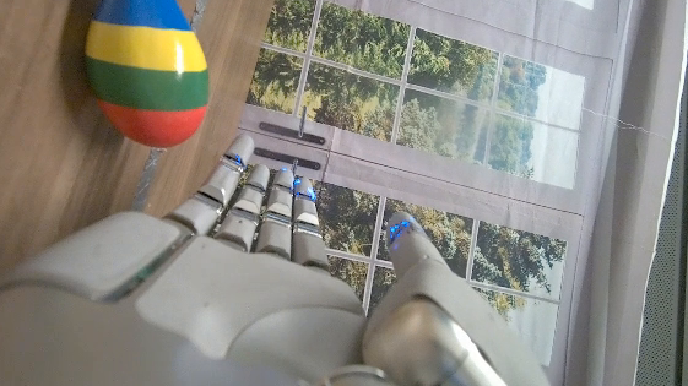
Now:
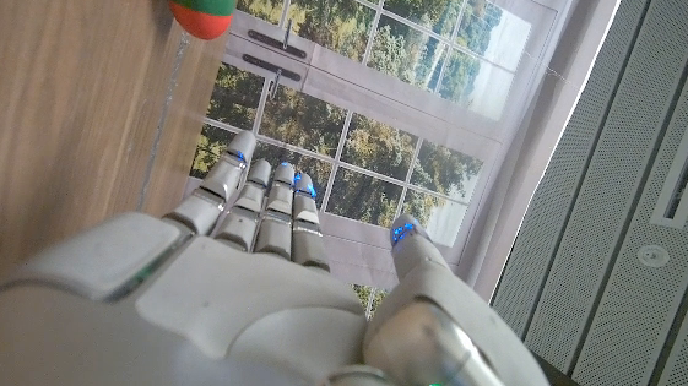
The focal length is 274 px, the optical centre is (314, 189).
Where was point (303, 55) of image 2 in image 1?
[322, 141]
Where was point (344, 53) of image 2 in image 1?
[368, 133]
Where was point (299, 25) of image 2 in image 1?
[315, 110]
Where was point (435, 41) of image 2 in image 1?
[474, 108]
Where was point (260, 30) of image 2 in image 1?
[272, 120]
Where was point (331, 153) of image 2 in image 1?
[365, 250]
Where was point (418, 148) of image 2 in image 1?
[475, 233]
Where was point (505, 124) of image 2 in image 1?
[583, 192]
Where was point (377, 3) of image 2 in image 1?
[399, 78]
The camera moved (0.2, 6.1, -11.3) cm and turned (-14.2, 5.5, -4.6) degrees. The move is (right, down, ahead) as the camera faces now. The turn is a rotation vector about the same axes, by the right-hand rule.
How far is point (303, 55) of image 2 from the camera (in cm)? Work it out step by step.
Match in image 1: (322, 141)
Lens distortion: small, but non-square pixels can throw off triangulation
Depth ≈ 60.2 cm
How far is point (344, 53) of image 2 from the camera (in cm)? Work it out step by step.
Match in image 1: (368, 133)
Lens distortion: small, but non-square pixels can throw off triangulation
Depth ≈ 62.0 cm
